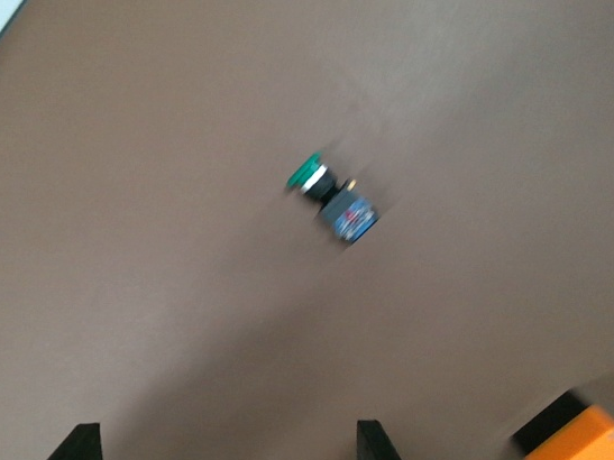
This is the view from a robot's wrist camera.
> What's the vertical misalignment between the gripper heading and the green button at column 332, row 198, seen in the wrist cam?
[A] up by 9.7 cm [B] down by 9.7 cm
A
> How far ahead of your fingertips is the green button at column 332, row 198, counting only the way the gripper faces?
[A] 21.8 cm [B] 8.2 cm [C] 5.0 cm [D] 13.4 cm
A
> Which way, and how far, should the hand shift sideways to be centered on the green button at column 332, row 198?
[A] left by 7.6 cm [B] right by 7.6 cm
B
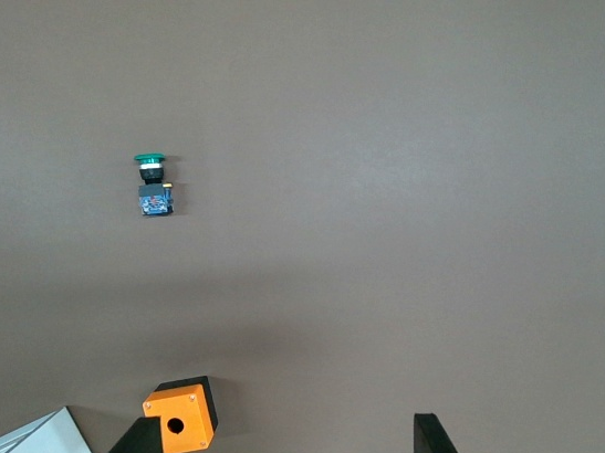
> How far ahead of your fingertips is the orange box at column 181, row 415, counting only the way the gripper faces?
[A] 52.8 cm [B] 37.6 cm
B
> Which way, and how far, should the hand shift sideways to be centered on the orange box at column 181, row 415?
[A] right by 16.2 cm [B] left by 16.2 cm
B
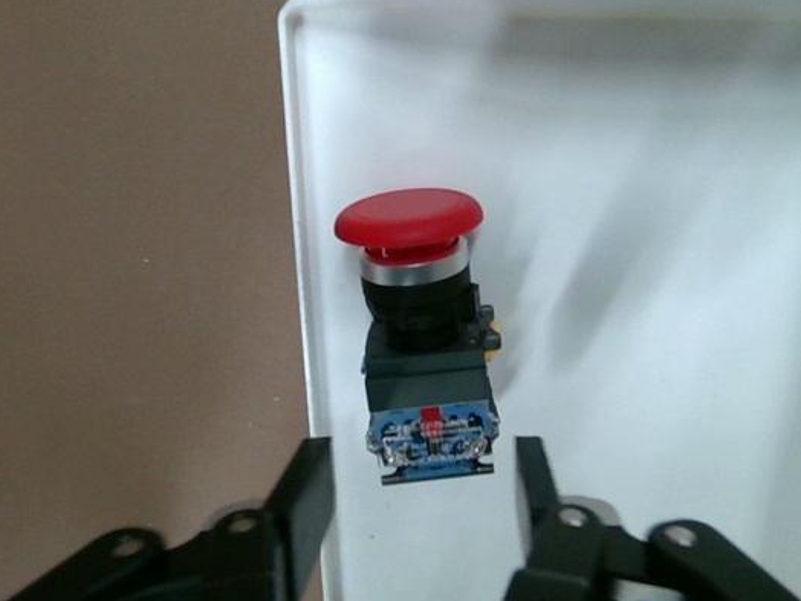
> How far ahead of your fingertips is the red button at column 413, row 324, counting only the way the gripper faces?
1.5 cm.
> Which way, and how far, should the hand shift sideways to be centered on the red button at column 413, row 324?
Left by 0.3 cm.
